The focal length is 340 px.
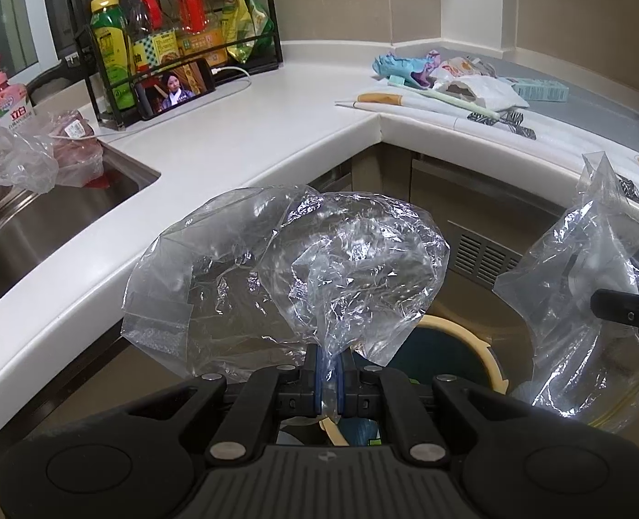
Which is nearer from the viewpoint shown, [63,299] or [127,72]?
[63,299]

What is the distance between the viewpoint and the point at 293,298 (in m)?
0.156

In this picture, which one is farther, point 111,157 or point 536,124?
point 111,157

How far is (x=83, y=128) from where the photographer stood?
1.522 ft

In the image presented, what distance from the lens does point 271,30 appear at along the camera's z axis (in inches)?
25.27

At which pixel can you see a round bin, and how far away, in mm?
[475,349], 503 mm

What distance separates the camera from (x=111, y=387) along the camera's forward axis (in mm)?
254

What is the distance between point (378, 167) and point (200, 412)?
447mm

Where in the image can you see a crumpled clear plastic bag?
(291, 271)

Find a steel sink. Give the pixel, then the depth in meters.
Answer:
(40,220), 0.471 meters

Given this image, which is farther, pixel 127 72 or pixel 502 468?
pixel 127 72

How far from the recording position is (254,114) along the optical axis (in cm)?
42.2

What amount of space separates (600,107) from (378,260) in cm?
63.7

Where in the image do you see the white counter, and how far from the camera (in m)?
(228, 133), 0.377 m

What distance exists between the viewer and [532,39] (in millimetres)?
597

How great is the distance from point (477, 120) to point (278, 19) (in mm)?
613

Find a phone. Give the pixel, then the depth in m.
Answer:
(175, 88), 0.542 m

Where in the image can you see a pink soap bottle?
[5,101]

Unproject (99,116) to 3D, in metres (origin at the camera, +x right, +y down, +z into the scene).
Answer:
(-0.443, -0.294, 0.544)

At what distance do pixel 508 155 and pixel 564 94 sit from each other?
30.9cm

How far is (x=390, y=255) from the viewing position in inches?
6.44

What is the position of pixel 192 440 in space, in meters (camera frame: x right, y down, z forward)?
(-0.029, 0.041, 0.067)

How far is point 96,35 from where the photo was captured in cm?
41.3
